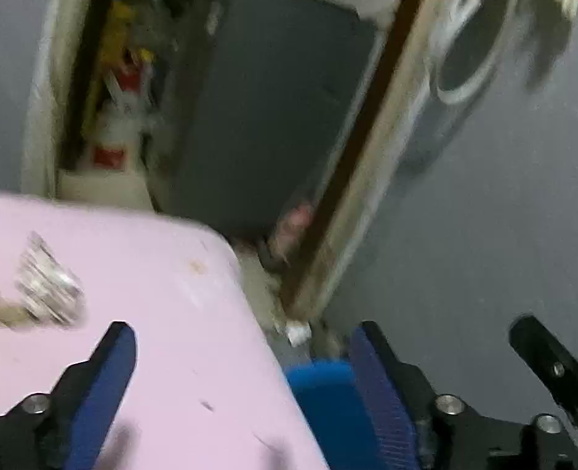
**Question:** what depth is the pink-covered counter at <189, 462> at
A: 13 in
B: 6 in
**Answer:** B

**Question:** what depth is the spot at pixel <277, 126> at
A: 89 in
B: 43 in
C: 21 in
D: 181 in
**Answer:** B

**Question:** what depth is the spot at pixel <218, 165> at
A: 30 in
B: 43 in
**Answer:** B

